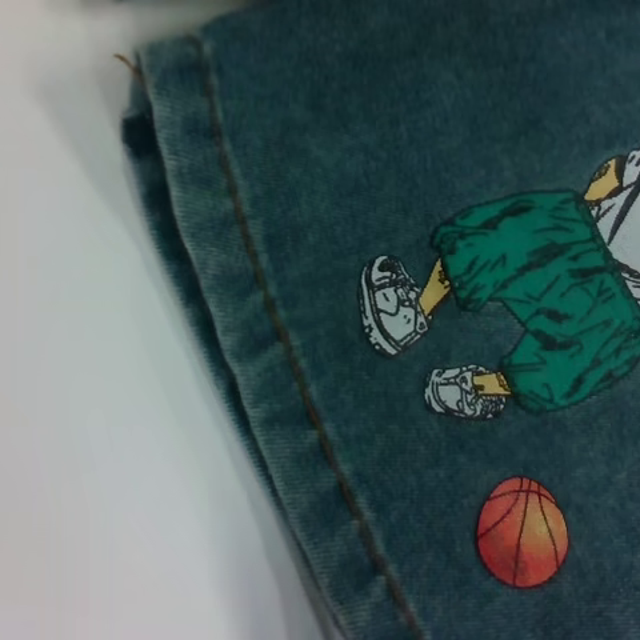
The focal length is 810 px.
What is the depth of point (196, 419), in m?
0.199
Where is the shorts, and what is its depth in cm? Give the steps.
Pixel: (528, 252)
Edges: (494, 203), (598, 391)
Size in the image = sqrt((598 - 494)^2 + (391 - 203)^2) = 215 px
Real size: about 6.2 cm
Distance = focal length * real size / size in the image = 810 * 6.2 / 215 = 23.4 cm
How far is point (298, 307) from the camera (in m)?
0.211
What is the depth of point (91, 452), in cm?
18.8
